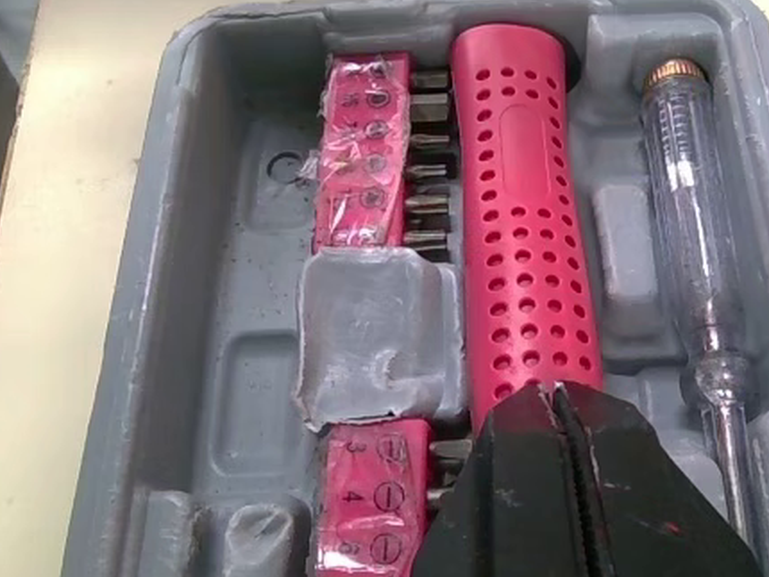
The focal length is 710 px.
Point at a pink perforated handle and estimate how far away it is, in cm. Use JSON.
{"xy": [523, 225], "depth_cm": 12.4}
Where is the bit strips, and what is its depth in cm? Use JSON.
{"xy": [371, 108], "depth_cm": 13.8}
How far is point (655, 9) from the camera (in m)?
0.139
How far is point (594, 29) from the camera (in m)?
0.139
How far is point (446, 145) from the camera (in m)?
0.141
